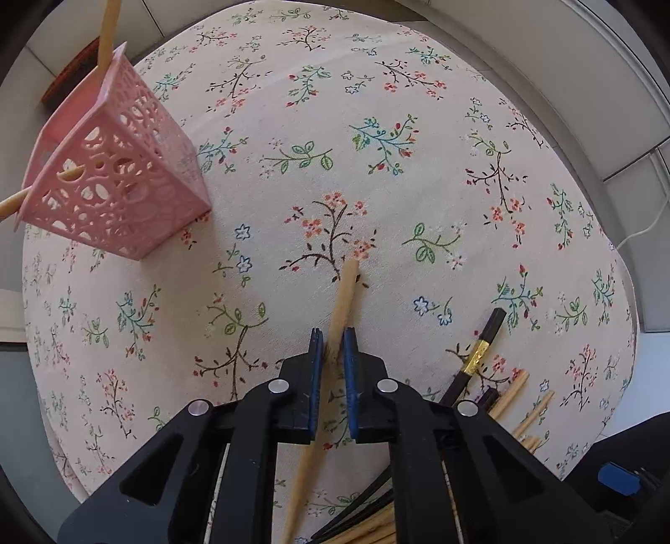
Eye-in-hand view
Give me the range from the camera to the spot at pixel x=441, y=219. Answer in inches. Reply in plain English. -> The depth of the spot at pixel x=441, y=219 is 5.4 inches.
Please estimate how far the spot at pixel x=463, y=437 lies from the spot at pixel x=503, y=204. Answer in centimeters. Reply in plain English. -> The real-world distance between the spot at pixel x=463, y=437 and the spot at pixel x=503, y=204 is approximately 14.3 centimeters.
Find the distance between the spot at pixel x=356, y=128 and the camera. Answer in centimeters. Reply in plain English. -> The estimated depth of the spot at pixel x=356, y=128 from the camera is 14.7 centimeters.
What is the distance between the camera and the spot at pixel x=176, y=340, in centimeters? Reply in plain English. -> Measured from the camera, the spot at pixel x=176, y=340 is 13.0 centimeters away.
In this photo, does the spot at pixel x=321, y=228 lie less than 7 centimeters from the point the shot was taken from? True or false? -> False.
